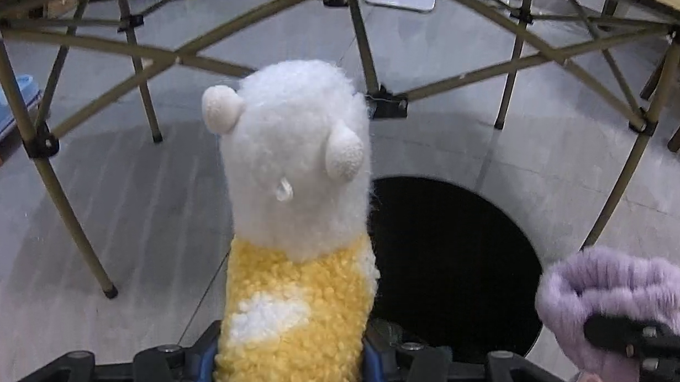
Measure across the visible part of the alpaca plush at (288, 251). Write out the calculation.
Actual span ≈ 4.9 cm
Opposite edges: (229, 254), (372, 248)
Apparent span = √((372 - 229)² + (254 - 248)²) = 143 px
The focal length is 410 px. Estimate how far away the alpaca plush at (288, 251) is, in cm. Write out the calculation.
Depth = focal length × actual span / apparent span = 410 × 4.9 / 143 = 14.0 cm
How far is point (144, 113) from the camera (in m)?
1.04
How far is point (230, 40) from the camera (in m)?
1.35
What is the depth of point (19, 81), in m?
1.01
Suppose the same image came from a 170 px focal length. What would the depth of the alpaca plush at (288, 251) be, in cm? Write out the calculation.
Depth = focal length × actual span / apparent span = 170 × 4.9 / 143 = 5.8 cm
